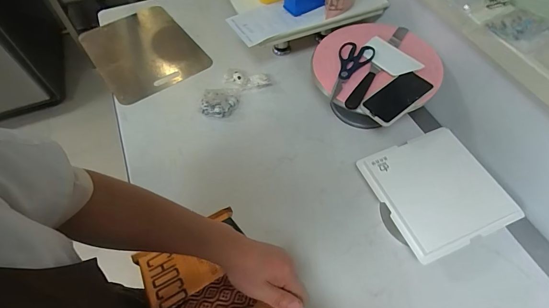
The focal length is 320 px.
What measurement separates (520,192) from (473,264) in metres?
0.219

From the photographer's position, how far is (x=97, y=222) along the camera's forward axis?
416 mm

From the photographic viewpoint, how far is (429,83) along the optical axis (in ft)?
2.357

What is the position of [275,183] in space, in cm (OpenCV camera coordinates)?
(0.2, 7.1, 77.6)

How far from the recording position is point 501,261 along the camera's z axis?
64.7 cm

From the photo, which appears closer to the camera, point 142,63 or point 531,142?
point 531,142

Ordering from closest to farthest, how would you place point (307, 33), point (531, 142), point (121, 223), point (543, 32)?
point (121, 223)
point (543, 32)
point (531, 142)
point (307, 33)

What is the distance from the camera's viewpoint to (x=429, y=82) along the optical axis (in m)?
0.714

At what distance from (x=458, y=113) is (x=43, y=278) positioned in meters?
0.881

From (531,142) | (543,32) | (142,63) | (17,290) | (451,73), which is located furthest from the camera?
(142,63)

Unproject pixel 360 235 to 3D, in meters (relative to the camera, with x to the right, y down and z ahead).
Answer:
(0.183, 0.175, 0.690)

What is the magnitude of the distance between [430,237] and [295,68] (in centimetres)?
61.7

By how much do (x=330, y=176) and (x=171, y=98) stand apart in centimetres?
50.4

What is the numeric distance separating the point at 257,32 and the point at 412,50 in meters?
0.388

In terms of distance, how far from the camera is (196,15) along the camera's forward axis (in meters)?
1.180

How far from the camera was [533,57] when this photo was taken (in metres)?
0.576

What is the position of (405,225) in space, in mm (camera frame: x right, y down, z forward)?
(255, 139, 628)

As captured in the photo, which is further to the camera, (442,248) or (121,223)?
(442,248)

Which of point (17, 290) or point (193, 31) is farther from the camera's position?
point (193, 31)

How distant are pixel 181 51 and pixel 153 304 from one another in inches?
32.08

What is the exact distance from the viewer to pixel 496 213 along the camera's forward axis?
2.079ft

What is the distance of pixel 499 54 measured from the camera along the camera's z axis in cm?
66.2

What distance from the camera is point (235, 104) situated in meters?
0.904
